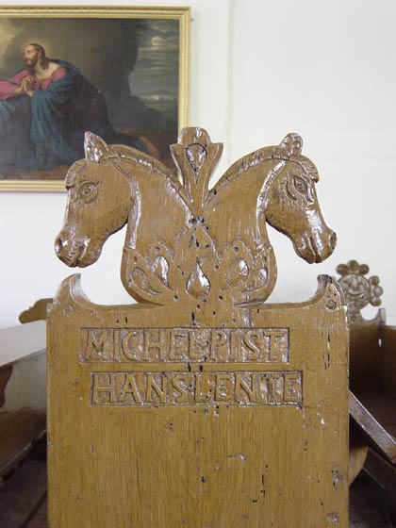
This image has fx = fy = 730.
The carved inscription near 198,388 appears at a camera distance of 36.8 inches.
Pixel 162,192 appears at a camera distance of 37.3 inches.
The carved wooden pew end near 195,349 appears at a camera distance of 36.9 inches.
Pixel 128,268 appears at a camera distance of 36.9 inches.
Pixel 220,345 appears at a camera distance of 36.9 inches.
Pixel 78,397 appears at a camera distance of 36.6 inches.
